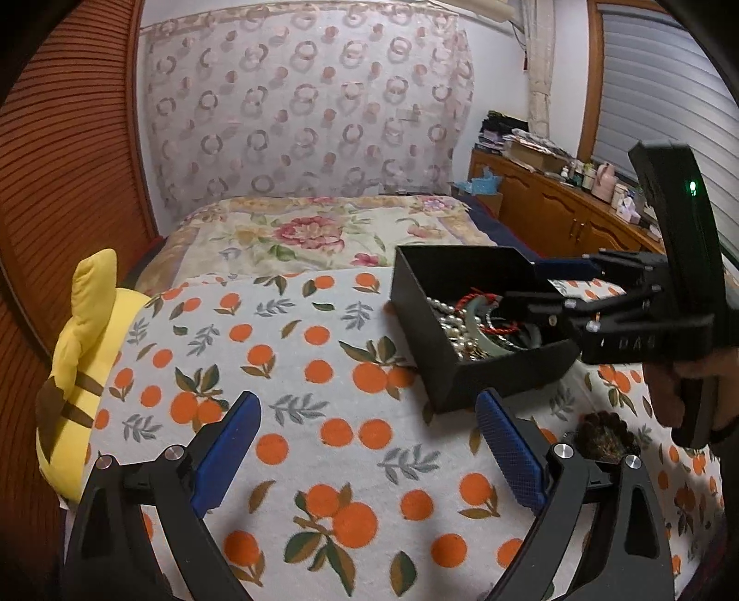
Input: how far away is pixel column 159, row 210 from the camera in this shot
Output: 1.6 m.
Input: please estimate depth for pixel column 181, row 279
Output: 0.7 m.
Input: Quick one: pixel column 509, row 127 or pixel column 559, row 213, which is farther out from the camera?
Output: Pixel column 509, row 127.
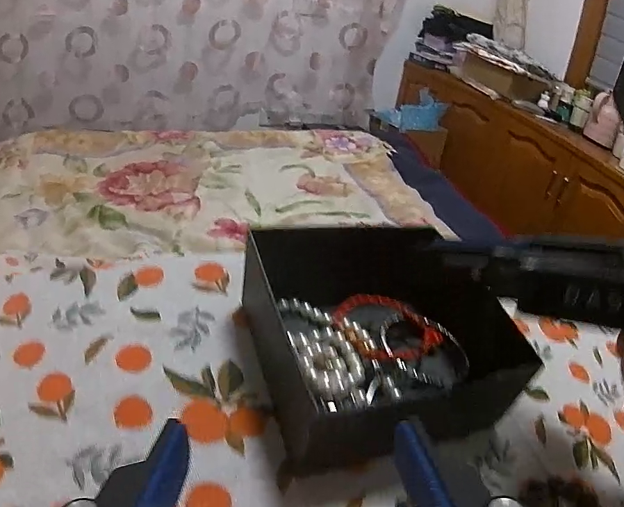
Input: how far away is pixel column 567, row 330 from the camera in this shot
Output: 0.3 m.
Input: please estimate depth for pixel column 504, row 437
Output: 0.2 m.
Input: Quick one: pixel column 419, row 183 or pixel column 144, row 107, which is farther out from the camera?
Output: Pixel column 144, row 107.
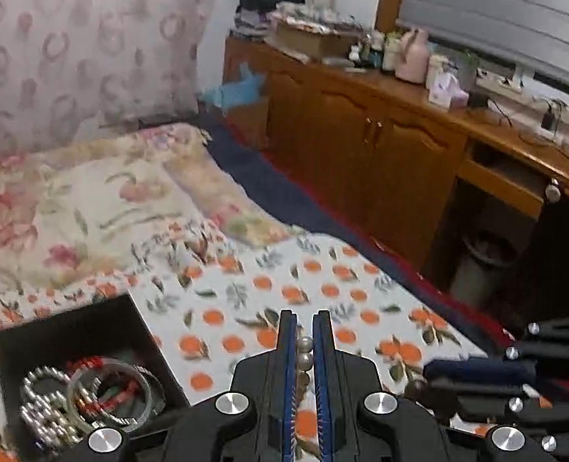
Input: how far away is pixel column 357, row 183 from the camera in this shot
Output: 1.7 m.
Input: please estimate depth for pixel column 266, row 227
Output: 1.0 m.
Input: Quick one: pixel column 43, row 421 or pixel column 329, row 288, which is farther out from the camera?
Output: Pixel column 329, row 288.
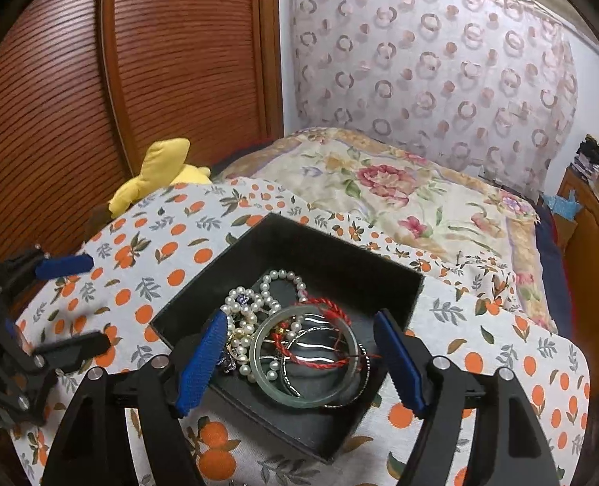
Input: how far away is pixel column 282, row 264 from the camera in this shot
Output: 0.2 m.
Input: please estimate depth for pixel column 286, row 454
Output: 0.1 m.
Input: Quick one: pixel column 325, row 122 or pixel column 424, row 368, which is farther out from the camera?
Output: Pixel column 325, row 122.
